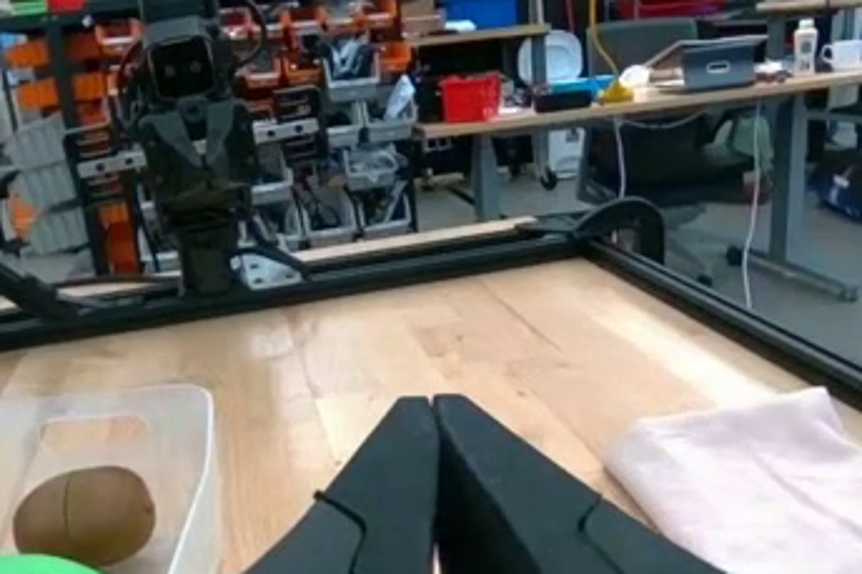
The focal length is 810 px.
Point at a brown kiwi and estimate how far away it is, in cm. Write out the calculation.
Position in the image: (86, 515)
Edge pixels: (16, 516), (154, 516)
Apparent size = 154 - 16 = 138 px
Real size: about 6.2 cm
Depth = focal length * real size / apparent size = 810 * 6.2 / 138 = 36.4 cm
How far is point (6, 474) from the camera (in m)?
0.50
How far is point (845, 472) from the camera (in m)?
0.39
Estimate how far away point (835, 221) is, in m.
3.51
